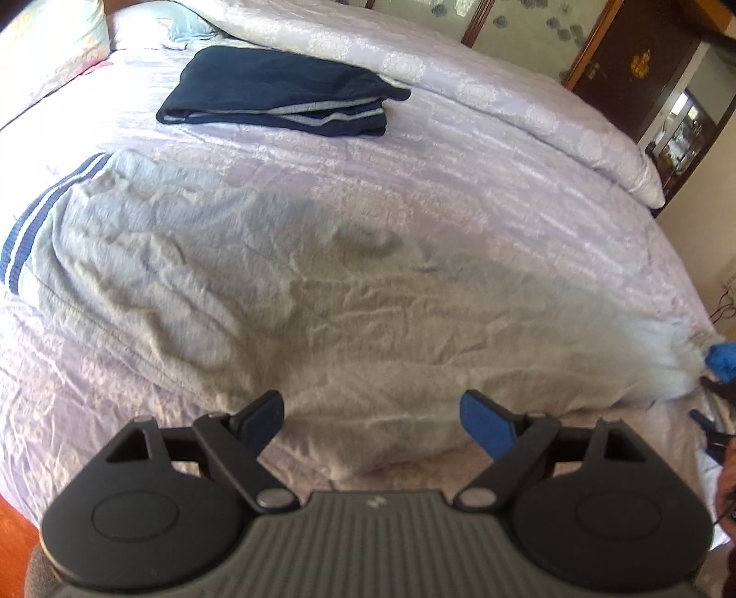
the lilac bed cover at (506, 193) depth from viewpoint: 18.6 inches
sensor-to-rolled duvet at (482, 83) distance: 27.6 inches
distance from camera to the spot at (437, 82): 27.3 inches
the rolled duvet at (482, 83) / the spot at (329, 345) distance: 33.0 inches
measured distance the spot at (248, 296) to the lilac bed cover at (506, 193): 16.8 inches
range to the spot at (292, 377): 7.3 inches
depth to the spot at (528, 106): 28.4 inches
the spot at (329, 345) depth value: 8.3 inches
